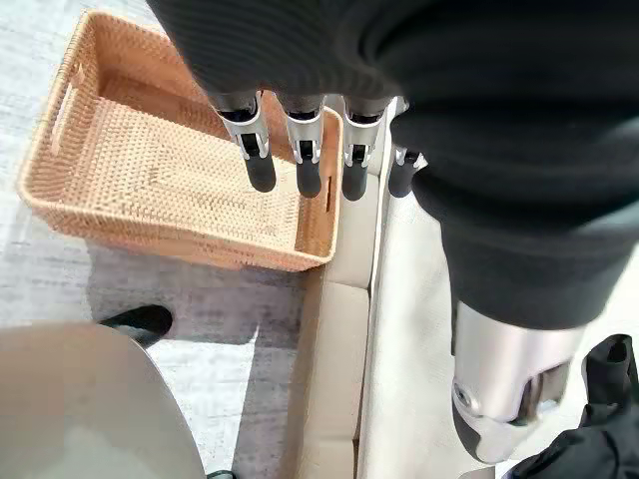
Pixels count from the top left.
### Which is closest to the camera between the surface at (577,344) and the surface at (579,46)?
surface at (579,46)

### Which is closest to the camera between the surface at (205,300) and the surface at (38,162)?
surface at (38,162)

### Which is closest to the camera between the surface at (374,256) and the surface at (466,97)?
surface at (466,97)

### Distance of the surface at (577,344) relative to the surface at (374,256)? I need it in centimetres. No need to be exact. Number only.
51

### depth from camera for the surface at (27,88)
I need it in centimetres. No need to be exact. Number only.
55

